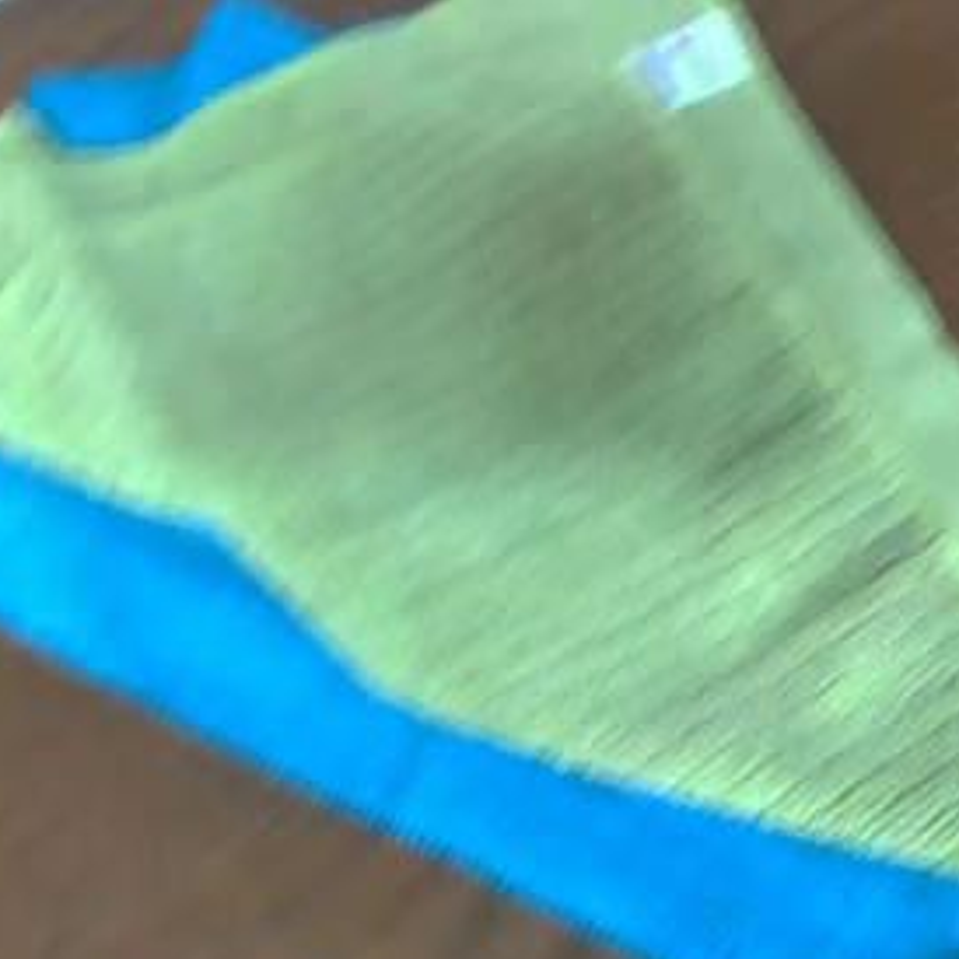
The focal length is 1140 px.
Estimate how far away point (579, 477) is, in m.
0.277
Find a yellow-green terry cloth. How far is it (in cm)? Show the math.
Pixel: (474, 327)
Endpoints: (466, 726), (821, 152)
Size in pixels = sqrt((821 - 466)^2 + (726 - 152)^2) = 675 px
Physical size: about 17.6 cm
Depth = focal length * physical size / size in pixels = 1140 * 17.6 / 675 = 29.7 cm
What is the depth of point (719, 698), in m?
0.265
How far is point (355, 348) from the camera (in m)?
0.287
